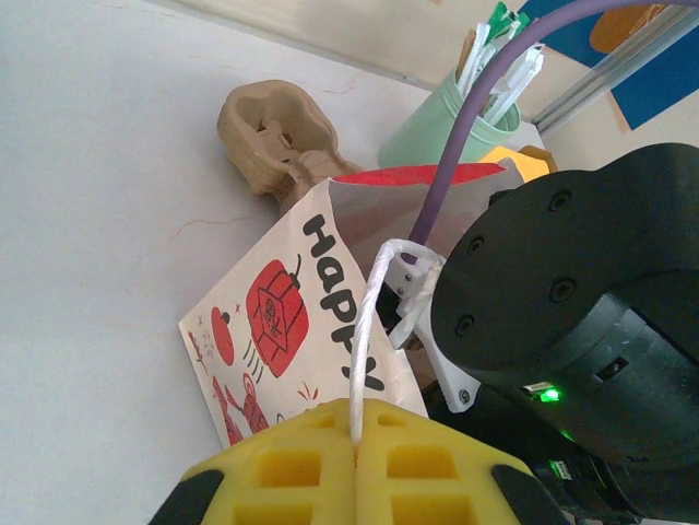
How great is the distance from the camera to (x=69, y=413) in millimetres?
308

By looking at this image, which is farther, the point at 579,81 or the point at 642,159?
the point at 579,81

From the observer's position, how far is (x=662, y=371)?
0.088 metres

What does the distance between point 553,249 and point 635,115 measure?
0.883 meters

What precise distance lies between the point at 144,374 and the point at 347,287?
0.261 meters

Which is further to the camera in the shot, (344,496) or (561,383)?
(561,383)

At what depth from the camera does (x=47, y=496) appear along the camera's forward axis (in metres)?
0.284

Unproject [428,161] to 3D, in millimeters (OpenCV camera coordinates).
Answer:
(97, -124, 532)

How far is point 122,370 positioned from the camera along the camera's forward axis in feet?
1.102

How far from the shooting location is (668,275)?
0.246 feet

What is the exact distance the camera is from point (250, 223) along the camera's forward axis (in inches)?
17.70

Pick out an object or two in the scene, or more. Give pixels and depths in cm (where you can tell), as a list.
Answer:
- paper bag [279, 328]
- green holder [437, 137]: 50.7 cm

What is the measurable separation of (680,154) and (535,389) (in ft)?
0.188

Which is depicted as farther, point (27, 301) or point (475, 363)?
point (27, 301)

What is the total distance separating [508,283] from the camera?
106 millimetres

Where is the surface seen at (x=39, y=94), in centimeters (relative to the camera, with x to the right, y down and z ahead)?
(-28.8, -15.5, 39.4)

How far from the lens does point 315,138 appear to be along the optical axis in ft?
1.499

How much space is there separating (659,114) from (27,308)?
95.3 centimetres
